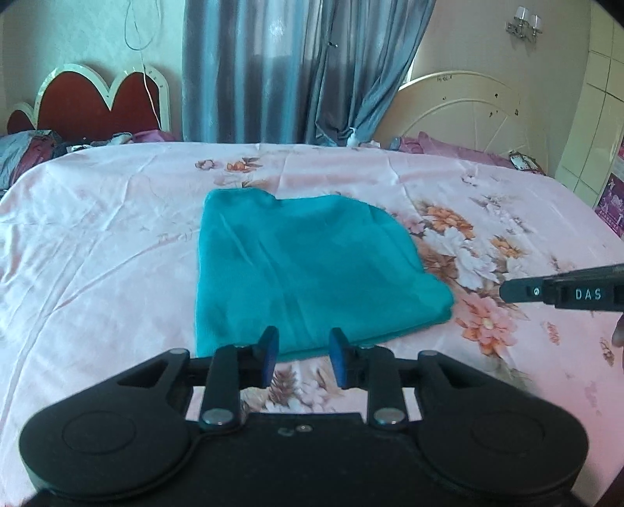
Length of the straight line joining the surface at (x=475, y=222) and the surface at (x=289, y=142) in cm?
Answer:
135.6
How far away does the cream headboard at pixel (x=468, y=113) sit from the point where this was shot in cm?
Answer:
158.0
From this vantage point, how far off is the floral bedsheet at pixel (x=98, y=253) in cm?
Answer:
30.9
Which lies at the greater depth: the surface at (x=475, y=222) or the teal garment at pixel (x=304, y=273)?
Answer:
surface at (x=475, y=222)
